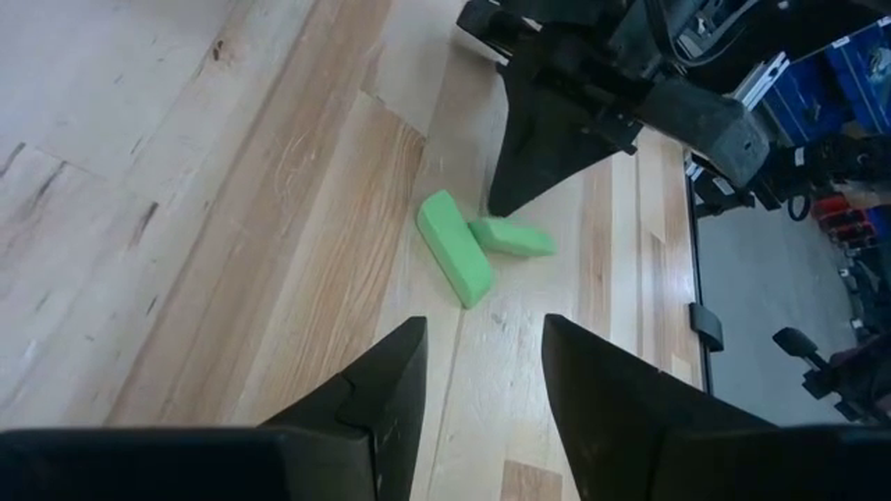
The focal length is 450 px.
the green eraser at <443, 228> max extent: 5.6 centimeters
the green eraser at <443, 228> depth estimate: 22.3 centimeters
